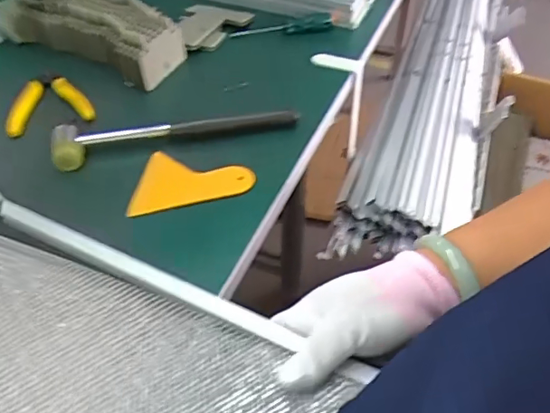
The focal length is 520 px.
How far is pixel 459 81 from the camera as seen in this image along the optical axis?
81.4 centimetres

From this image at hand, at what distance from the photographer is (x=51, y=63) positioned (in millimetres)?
671

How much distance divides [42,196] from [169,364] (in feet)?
0.840

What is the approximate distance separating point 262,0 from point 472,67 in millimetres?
403

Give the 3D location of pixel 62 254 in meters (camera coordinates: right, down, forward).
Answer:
(-0.158, 0.035, 0.406)

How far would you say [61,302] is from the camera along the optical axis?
0.385m

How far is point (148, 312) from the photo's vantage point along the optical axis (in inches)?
14.58

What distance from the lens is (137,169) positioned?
1.782ft

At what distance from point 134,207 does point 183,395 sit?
23.0cm

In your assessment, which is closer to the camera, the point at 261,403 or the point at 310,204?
the point at 261,403

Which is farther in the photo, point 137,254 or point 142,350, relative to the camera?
point 137,254

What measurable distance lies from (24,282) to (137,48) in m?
0.287

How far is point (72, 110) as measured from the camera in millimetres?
558

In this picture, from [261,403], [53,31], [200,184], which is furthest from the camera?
[53,31]

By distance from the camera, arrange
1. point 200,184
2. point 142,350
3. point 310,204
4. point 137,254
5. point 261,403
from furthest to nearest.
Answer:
point 310,204, point 137,254, point 200,184, point 142,350, point 261,403

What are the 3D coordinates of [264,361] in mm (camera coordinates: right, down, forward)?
(-6, 99, 337)

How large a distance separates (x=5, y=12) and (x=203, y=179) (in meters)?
0.350

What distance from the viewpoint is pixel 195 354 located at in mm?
351

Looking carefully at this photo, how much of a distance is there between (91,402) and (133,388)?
27 millimetres

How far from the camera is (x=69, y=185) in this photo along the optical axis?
529 millimetres

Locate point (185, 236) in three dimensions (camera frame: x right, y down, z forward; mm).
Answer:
(-92, 31, 555)

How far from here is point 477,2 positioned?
3.659 feet

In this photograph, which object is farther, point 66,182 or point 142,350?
point 66,182
